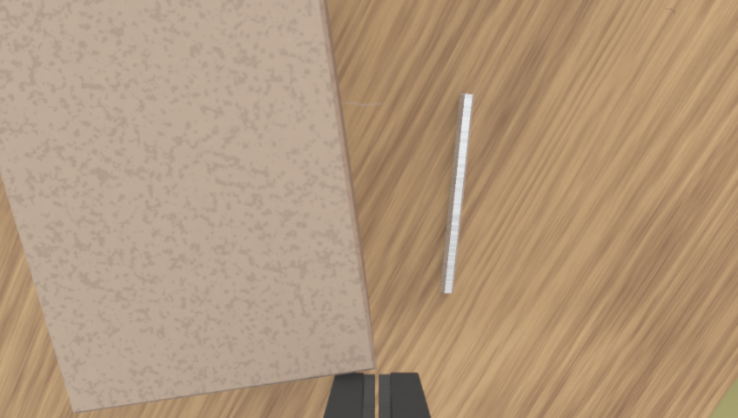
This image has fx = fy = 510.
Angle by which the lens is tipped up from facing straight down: 13 deg
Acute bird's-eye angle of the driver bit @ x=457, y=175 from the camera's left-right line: 86 deg
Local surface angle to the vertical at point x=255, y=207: 90 deg
